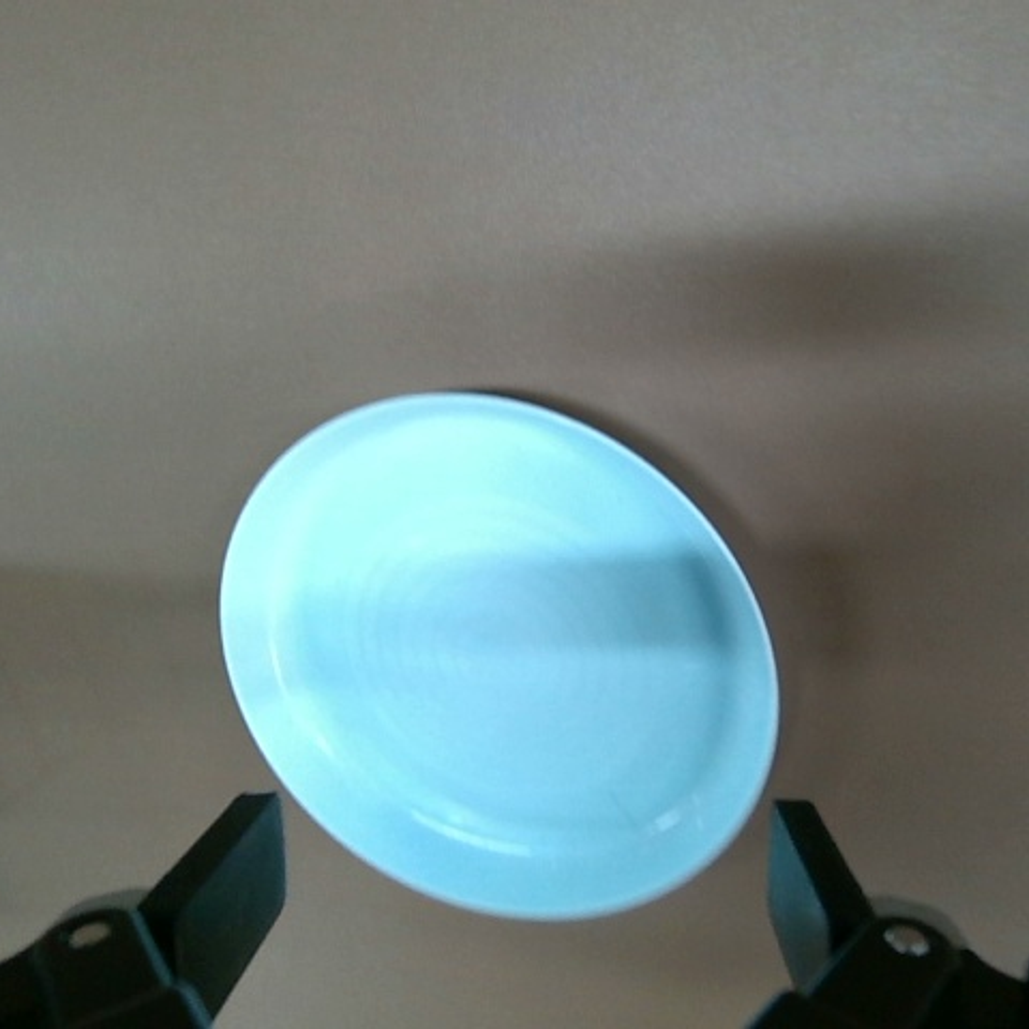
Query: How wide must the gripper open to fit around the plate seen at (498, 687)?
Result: around 188 mm
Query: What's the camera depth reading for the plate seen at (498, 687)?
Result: around 283 mm
